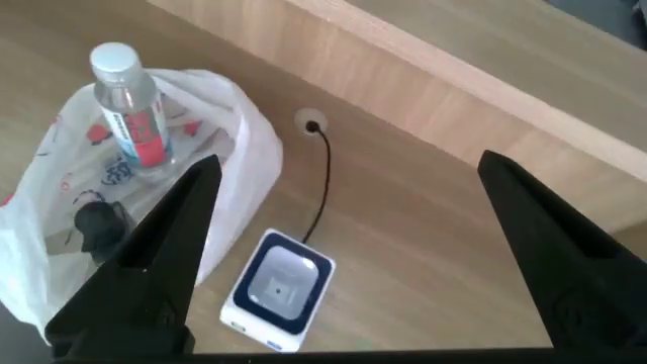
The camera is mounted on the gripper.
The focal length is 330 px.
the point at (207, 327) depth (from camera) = 393 mm
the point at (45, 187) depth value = 332 mm
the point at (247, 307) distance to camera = 357 mm
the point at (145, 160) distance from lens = 398 mm
